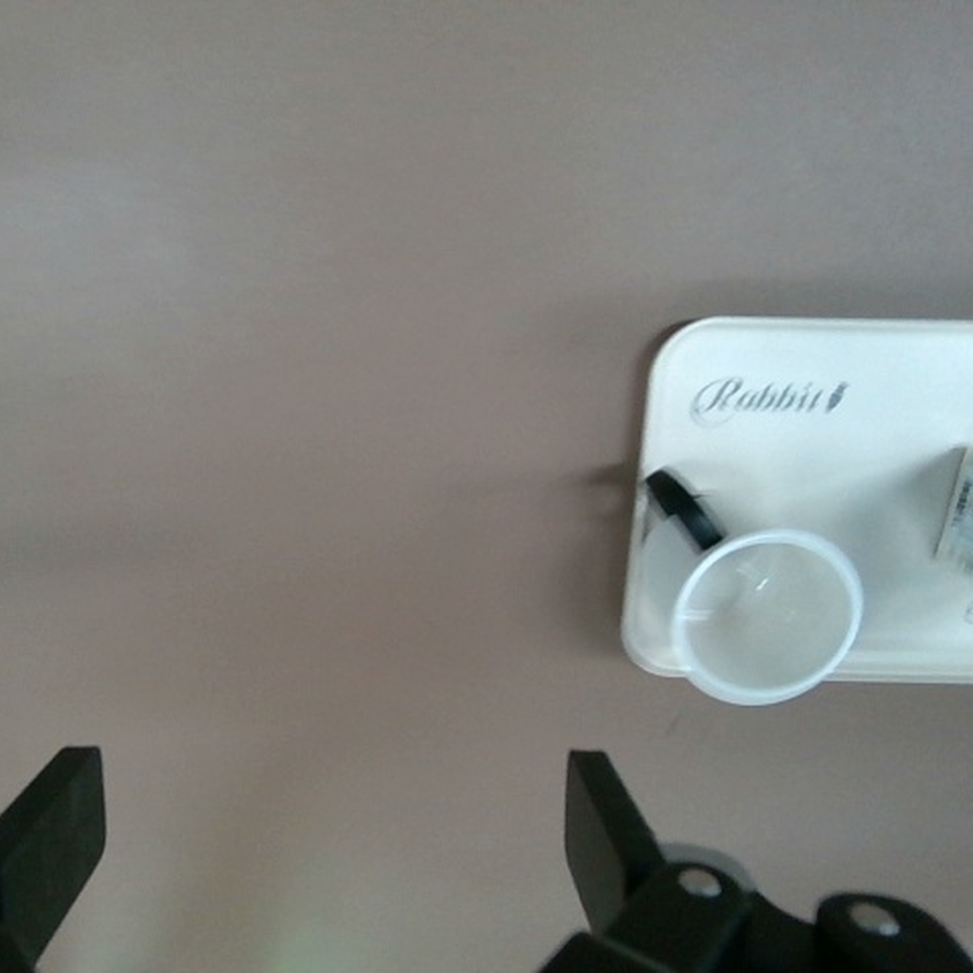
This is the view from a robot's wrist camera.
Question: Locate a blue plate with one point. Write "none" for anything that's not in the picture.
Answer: none

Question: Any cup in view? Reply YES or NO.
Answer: YES.

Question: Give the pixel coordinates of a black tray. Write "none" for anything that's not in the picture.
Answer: none

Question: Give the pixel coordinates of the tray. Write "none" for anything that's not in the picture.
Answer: (862,388)

